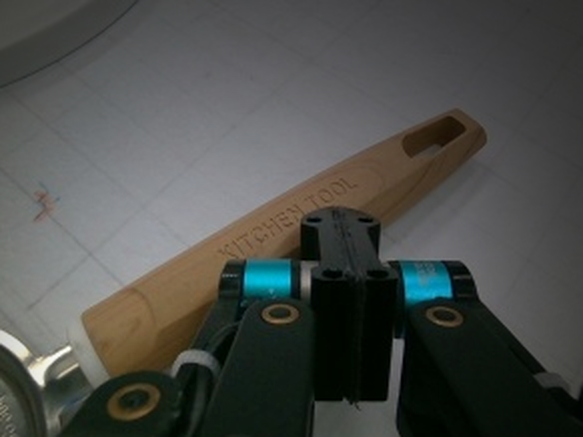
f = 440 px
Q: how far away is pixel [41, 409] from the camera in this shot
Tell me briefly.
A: I'd estimate 10.2 centimetres.
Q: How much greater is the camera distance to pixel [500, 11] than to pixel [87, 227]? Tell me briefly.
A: Looks like 4.9 centimetres.
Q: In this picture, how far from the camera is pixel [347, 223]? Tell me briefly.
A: Close to 9.2 centimetres.
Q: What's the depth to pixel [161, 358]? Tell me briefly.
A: I'd say 8.8 centimetres.
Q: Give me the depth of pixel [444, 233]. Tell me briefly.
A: It's about 12.6 centimetres away.
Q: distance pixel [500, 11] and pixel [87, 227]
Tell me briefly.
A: 17.3 centimetres or so.
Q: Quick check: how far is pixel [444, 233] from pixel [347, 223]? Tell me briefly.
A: Just about 4.8 centimetres.
